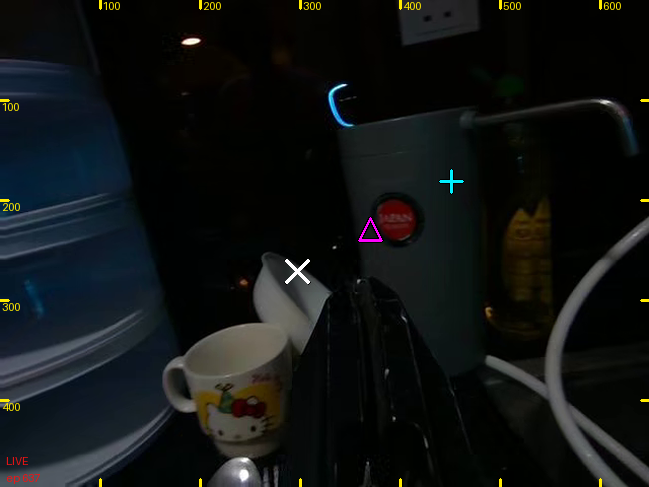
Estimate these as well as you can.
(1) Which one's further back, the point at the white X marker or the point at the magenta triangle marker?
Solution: The point at the white X marker
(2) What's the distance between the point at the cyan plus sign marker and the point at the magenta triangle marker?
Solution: 7.8 cm
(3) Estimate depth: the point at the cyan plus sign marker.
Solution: 32.6 cm
